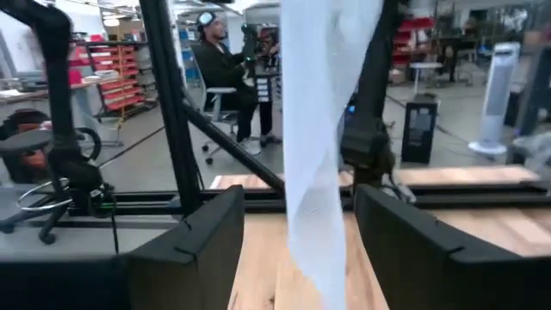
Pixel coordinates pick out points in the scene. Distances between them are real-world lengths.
How far is it from point (125, 104) over to point (436, 16)? Answer: 489 centimeters
In this photo, does point (125, 104) lie less than 200 centimeters from the point the shot was taken from? Answer: no
depth from camera for point (451, 106) Answer: 383 centimeters
